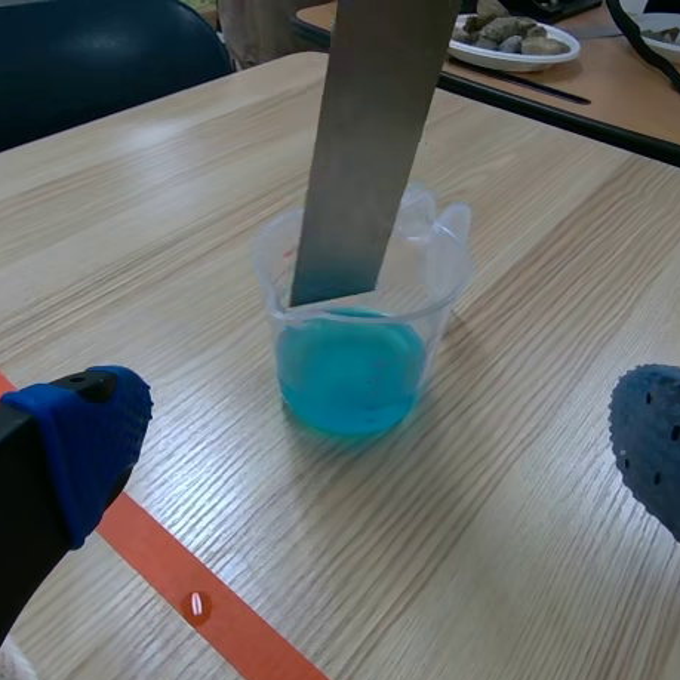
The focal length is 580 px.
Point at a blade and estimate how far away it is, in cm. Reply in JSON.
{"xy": [387, 51], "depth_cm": 18.0}
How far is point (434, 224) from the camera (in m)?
0.277
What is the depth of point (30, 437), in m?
0.081
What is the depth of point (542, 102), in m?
0.606
